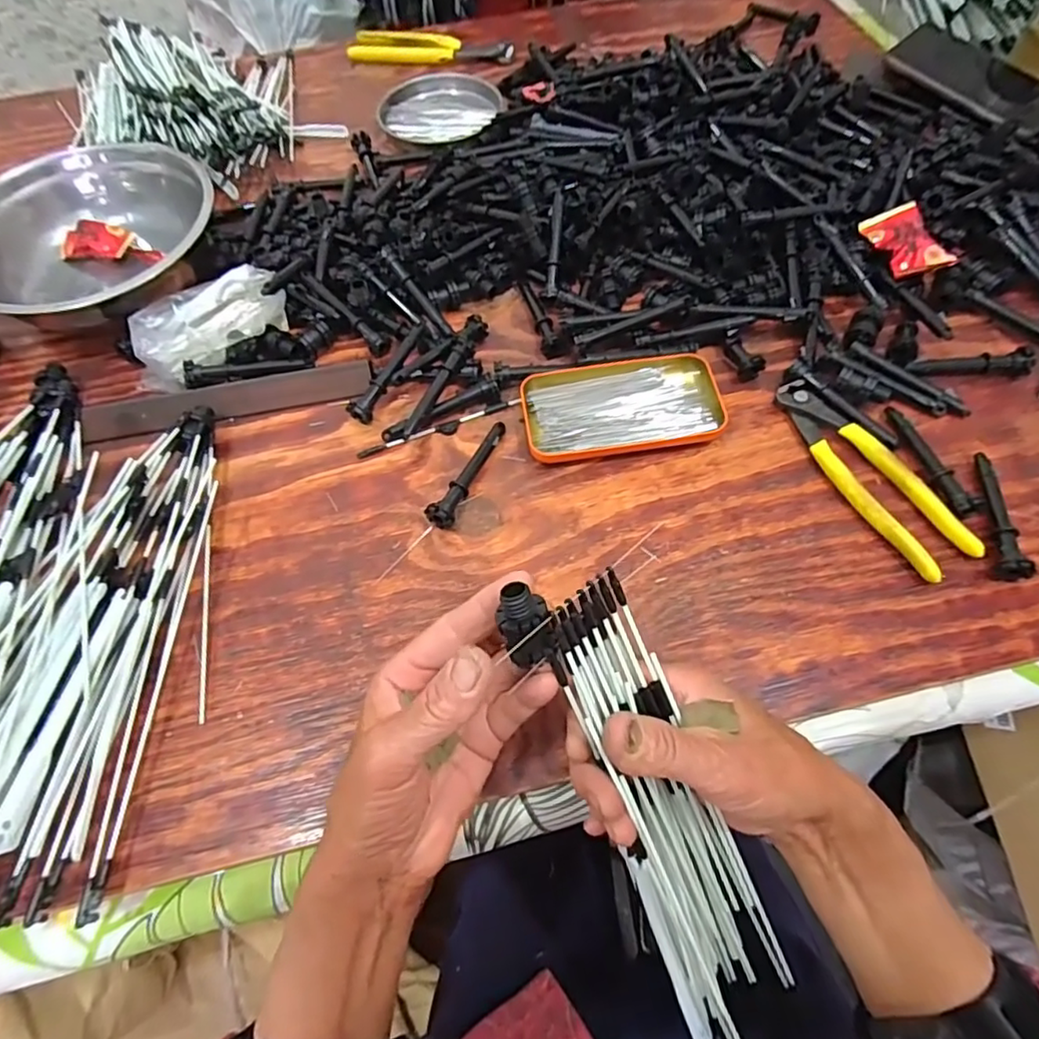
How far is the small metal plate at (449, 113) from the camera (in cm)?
66.5
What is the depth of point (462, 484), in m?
0.419
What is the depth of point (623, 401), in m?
0.438
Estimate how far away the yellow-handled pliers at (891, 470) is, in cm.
41.5
